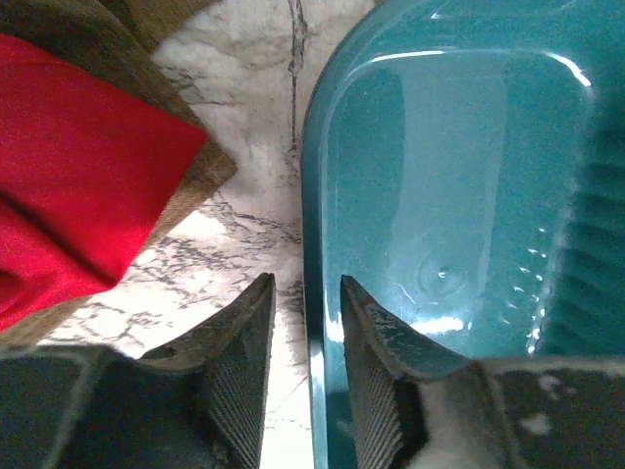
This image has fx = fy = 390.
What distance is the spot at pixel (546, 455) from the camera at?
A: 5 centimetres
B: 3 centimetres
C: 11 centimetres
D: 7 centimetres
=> B
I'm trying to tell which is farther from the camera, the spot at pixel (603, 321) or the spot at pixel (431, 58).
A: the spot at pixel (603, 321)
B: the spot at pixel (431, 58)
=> A
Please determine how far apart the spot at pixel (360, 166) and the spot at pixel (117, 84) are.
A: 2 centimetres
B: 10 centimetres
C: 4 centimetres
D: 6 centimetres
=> B
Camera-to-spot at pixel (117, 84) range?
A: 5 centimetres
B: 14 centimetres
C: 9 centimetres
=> B
